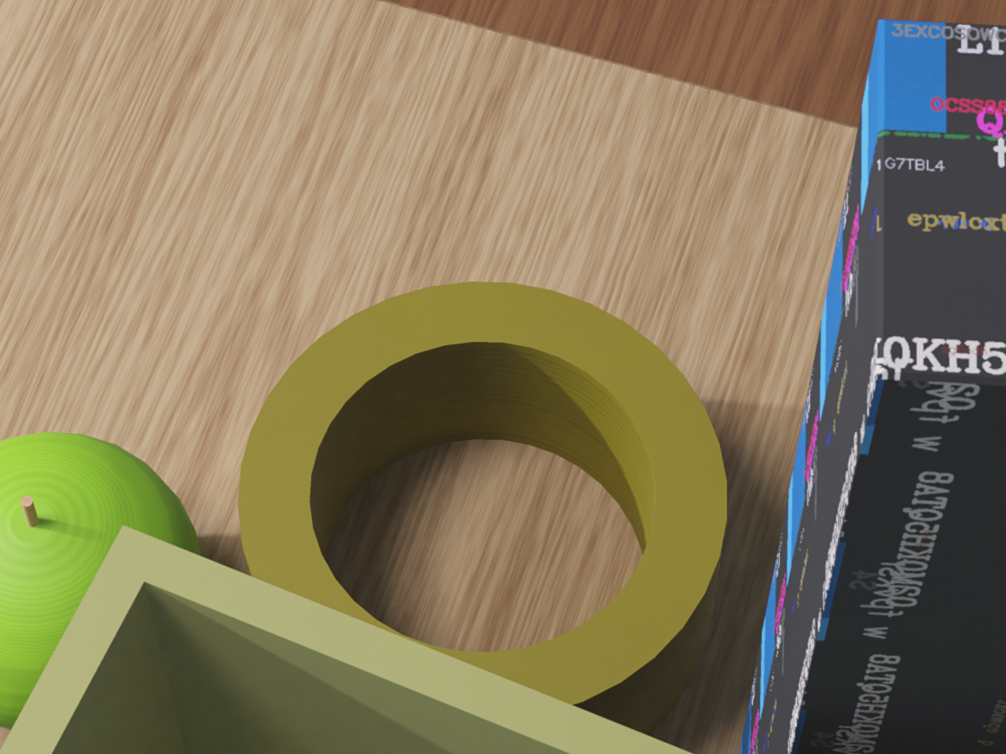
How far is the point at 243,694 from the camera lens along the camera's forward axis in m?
0.56

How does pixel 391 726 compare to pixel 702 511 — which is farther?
pixel 702 511

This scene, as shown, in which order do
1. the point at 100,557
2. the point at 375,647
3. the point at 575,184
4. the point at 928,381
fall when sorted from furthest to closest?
the point at 575,184
the point at 100,557
the point at 375,647
the point at 928,381

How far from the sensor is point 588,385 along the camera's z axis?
0.69m

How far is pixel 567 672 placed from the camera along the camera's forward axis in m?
0.65

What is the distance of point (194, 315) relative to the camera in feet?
2.46

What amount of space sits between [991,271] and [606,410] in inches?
10.89

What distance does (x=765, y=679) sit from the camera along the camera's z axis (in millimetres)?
616

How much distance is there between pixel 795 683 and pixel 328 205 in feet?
0.88

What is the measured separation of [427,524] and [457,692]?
0.20m

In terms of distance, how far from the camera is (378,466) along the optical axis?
28.54 inches

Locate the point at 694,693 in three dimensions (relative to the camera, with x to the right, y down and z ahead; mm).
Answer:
(44, 72, 702)

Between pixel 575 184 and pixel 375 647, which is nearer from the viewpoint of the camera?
pixel 375 647

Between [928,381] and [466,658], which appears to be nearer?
[928,381]

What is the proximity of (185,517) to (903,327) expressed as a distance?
0.29 metres

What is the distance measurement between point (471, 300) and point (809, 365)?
95 mm

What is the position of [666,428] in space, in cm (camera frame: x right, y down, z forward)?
(3.6, 1.1, 68.1)

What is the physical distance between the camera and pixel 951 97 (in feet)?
1.43

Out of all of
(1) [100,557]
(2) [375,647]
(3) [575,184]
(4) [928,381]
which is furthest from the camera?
(3) [575,184]

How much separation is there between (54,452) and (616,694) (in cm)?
13.2

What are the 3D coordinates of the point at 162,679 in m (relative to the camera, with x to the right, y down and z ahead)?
(-0.063, 0.056, 0.563)

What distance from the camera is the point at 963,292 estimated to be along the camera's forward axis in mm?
421

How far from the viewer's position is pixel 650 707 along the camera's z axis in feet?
2.23
